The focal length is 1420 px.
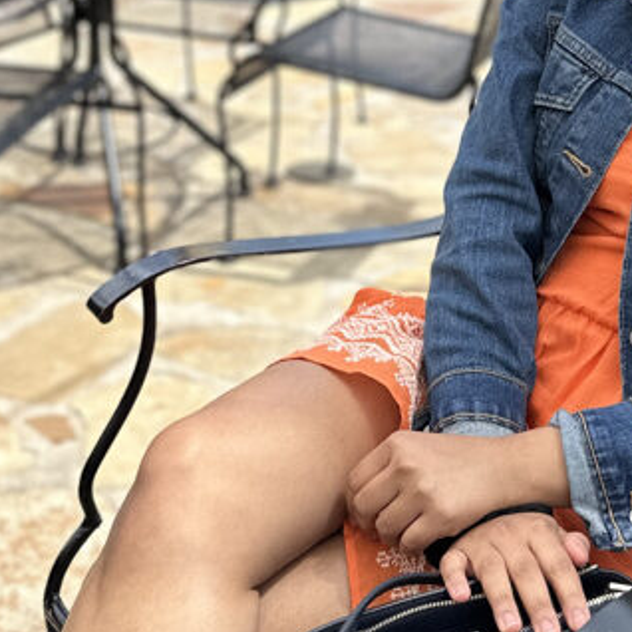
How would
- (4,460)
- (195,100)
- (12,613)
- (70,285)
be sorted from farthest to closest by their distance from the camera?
1. (195,100)
2. (70,285)
3. (4,460)
4. (12,613)

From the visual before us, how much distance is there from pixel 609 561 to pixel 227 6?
2864 mm

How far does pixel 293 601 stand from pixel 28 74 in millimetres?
2183

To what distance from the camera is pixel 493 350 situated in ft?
4.78

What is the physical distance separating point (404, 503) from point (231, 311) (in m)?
1.96

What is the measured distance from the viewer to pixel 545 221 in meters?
1.55

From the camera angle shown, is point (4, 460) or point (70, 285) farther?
point (70, 285)

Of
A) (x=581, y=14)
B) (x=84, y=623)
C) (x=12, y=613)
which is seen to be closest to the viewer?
(x=84, y=623)

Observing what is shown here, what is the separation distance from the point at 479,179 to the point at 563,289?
0.49ft

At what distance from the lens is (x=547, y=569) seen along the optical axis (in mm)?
1215

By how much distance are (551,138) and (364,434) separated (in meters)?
0.38

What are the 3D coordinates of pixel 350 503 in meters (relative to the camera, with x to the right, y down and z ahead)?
(0.03, 0.18, 1.39)

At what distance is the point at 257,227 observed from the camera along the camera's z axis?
12.1 feet

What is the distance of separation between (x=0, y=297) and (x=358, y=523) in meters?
2.07

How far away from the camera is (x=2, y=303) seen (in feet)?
10.7

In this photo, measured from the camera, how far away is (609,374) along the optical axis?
4.79ft

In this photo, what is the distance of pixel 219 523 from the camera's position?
4.29 ft

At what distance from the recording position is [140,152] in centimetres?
346

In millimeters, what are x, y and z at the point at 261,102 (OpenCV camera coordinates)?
(-181, -706, 4684)

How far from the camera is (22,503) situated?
8.28 ft

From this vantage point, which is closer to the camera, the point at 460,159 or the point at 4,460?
the point at 460,159

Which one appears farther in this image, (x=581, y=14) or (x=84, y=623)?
(x=581, y=14)

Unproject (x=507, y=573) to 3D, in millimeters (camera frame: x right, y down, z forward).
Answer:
(162, 215, 1210)
